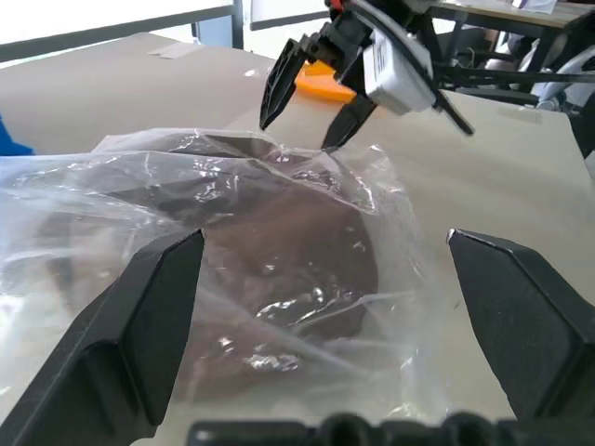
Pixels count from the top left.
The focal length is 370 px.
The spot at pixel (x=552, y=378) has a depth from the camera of 6.3cm.
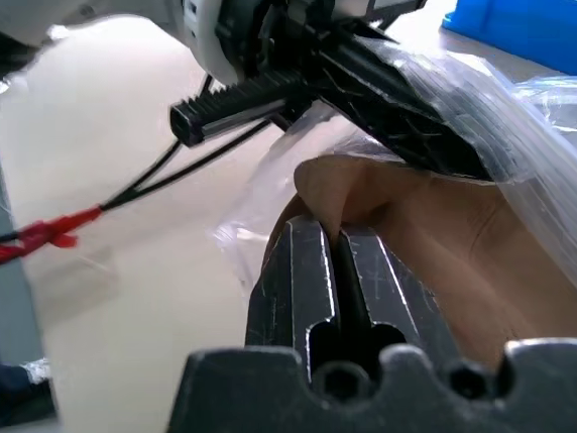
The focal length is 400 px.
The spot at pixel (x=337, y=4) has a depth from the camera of 13.4cm.
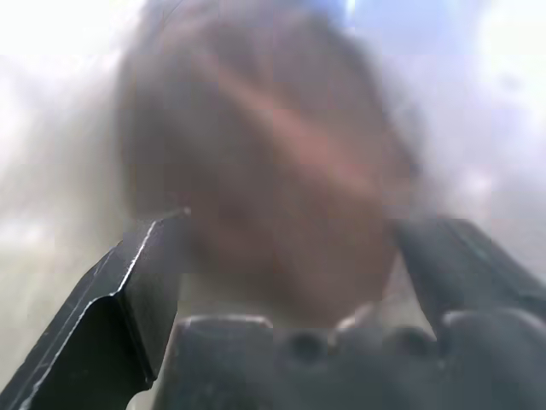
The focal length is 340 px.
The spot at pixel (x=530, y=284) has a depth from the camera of 5.9cm.
